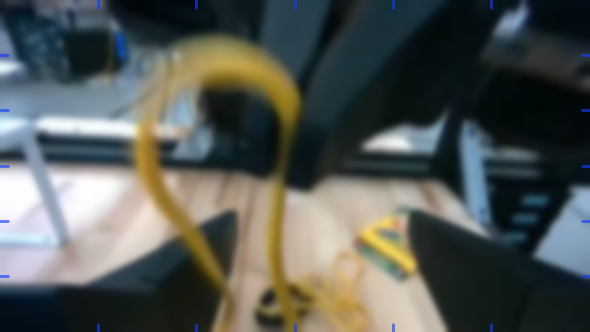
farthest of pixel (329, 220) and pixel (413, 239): Pixel (329, 220)
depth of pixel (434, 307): 0.285m
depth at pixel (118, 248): 0.322m
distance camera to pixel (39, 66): 3.695m
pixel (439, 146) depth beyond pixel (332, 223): 0.099m
